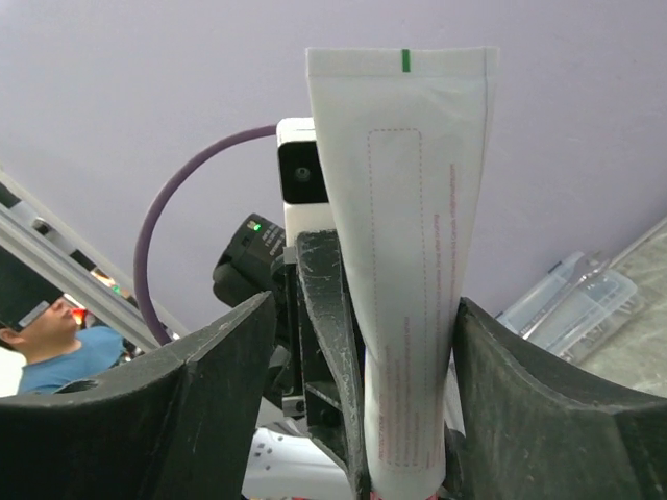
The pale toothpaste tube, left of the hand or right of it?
right

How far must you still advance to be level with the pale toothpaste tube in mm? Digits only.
14

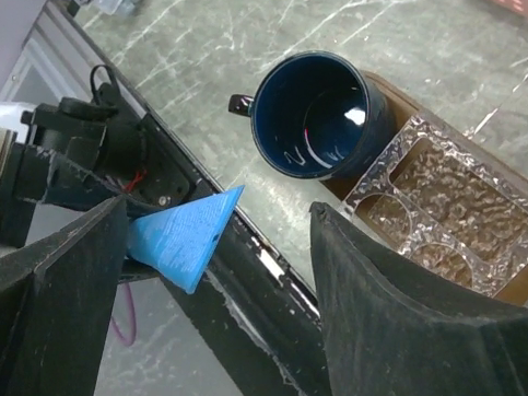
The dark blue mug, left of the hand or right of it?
right

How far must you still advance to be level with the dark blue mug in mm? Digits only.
199

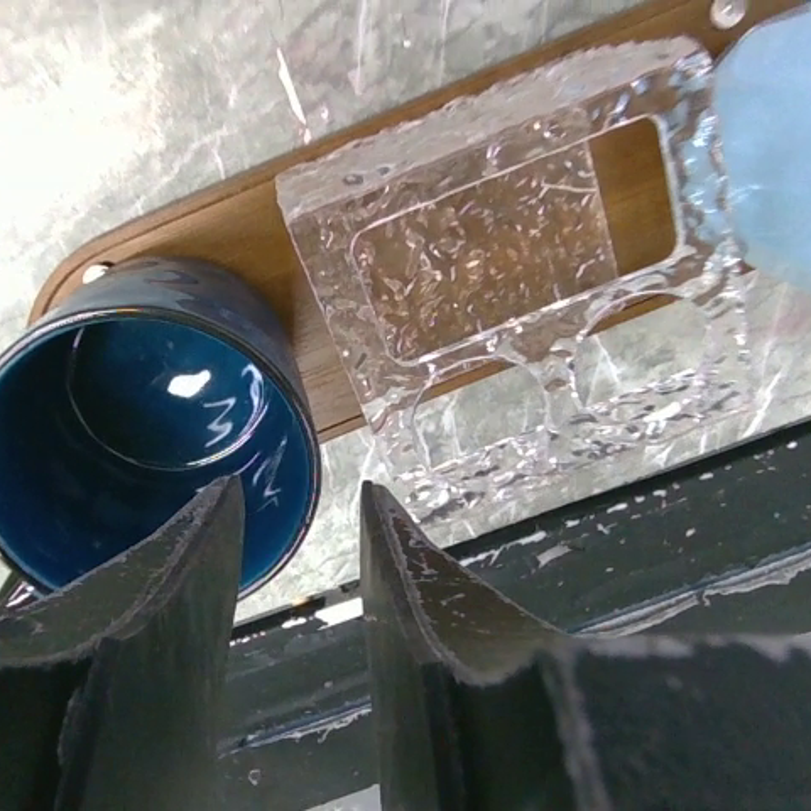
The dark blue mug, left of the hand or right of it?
left

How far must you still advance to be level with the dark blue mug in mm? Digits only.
84

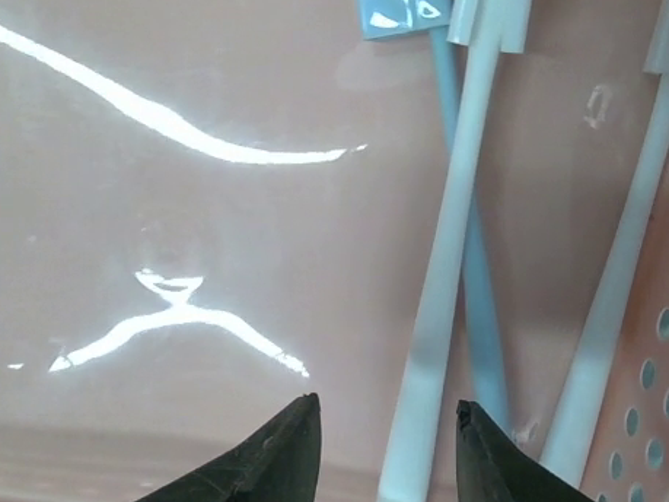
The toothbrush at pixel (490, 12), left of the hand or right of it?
right

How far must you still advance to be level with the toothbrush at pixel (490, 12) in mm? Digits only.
55

